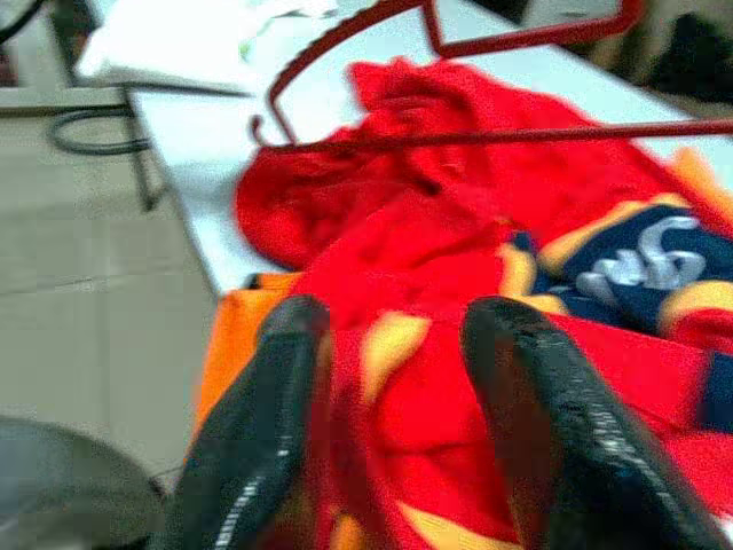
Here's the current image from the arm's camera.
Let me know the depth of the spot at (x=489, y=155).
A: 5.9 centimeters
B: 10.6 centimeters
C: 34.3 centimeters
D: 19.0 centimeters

C

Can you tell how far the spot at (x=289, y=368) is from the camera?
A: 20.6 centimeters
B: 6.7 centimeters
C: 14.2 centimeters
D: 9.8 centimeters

B

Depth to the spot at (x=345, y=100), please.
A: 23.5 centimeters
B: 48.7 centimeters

B

